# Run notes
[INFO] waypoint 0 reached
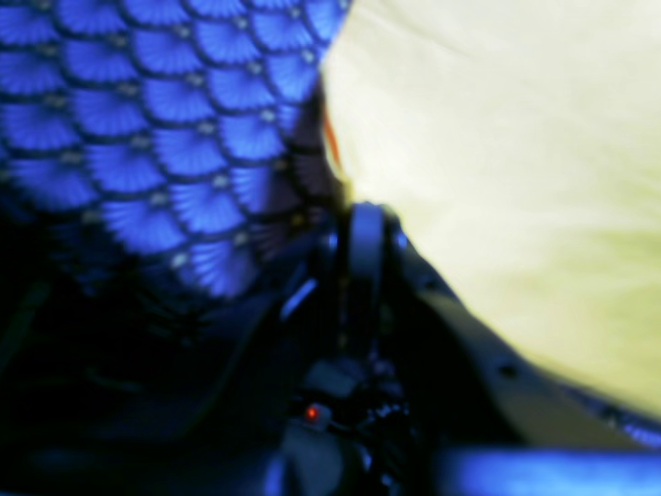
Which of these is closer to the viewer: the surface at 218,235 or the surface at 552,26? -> surface at 218,235
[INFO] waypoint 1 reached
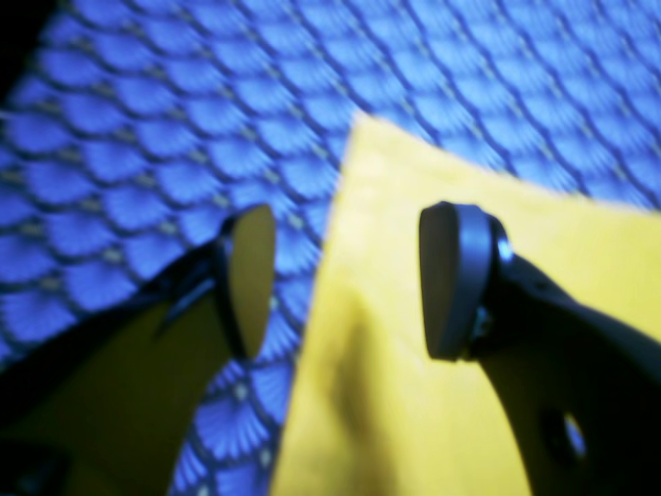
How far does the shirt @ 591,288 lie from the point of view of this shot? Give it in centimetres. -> 17.6
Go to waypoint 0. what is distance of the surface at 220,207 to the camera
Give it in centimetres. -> 17.6
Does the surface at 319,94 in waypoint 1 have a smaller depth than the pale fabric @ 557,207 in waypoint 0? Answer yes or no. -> no
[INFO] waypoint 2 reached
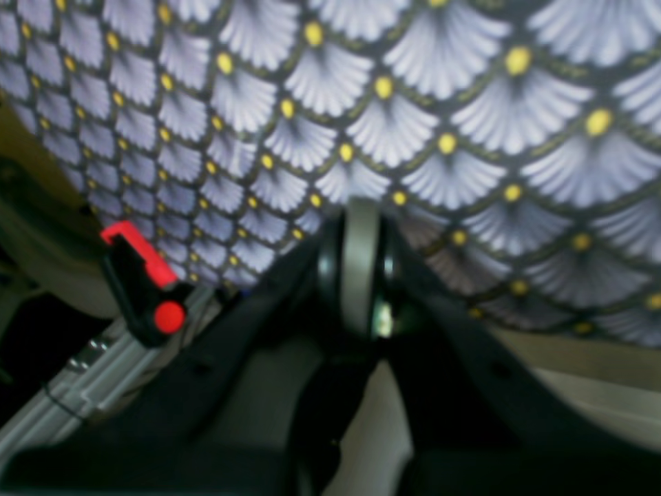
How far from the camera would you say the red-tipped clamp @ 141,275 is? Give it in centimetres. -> 27.9
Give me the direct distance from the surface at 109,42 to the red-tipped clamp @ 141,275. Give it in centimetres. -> 16.4
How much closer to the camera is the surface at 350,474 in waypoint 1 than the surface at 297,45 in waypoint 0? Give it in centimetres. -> 4.8
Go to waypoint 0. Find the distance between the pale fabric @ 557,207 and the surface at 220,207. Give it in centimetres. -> 16.5
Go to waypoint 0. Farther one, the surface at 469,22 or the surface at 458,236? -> surface at 469,22
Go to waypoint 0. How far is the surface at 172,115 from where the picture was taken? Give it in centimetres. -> 18.4
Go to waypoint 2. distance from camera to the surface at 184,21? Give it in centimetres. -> 13.8
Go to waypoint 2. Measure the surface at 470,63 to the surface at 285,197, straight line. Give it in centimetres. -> 9.5
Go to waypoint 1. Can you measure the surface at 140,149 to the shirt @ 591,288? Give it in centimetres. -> 24.3
